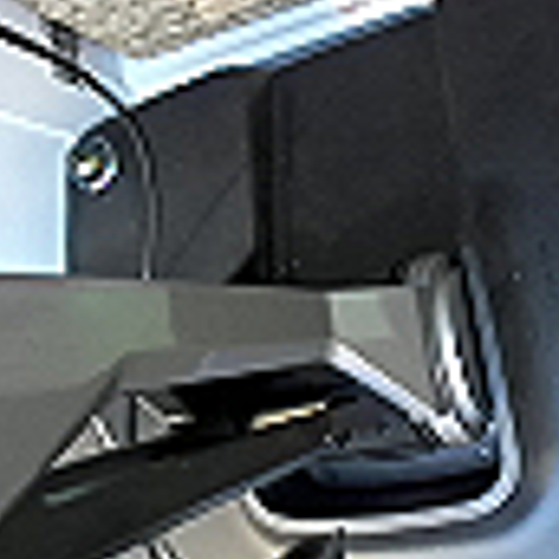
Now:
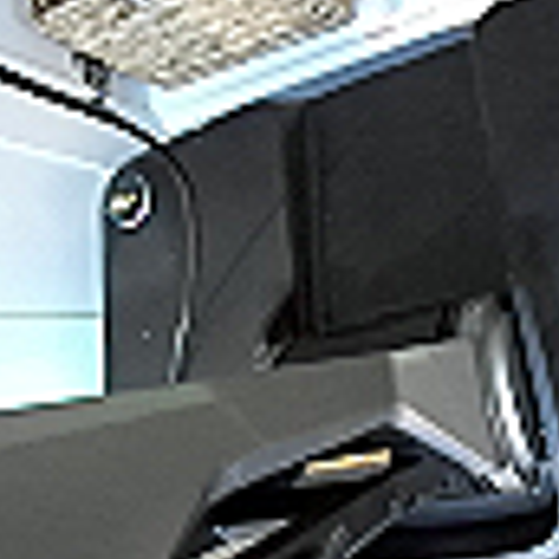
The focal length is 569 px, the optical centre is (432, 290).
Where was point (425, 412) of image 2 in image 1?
[363, 354]
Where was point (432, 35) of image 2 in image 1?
[406, 10]
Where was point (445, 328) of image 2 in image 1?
[393, 278]
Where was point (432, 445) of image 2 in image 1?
[371, 386]
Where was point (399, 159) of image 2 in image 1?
[362, 127]
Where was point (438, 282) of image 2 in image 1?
[396, 247]
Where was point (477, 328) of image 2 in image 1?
[424, 278]
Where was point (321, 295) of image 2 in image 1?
[282, 260]
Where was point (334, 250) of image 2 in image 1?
[296, 216]
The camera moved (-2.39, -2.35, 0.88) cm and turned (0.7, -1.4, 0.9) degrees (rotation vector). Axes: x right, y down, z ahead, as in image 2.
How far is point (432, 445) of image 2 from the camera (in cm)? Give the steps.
Match in image 1: (371, 386)
Lens distortion: small
Without the rotation = (371, 386) rotated by (-0.7, 1.4, -0.9) degrees = (386, 394)
Disparity in y = 394 - 445 = -51 px
Pixels from centre = 394 - 290 = 104 px
Depth = (focal length * move down - pixels from centre * move ahead) / disparity = (569 * (-2.35) - 104 * 0.88) / (-51) = (-1337.15 - 91.52) / (-51) = -1428.67 / (-51) = 28.0 cm
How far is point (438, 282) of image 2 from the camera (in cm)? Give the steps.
Match in image 1: (396, 247)
Lens distortion: small
Without the rotation = (396, 247) rotated by (-0.7, 1.4, -0.9) degrees = (409, 254)
Disparity in x = 409 - 438 = -29 px
Pixels from centre = 409 - 432 = -23 px
Depth = (focal length * move right - pixels from centre * move ahead) / disparity = (569 * (-2.39) - (-23) * 0.88) / (-29) = (-1359.91 - (-20.24)) / (-29) = -1339.67 / (-29) = 46.2 cm
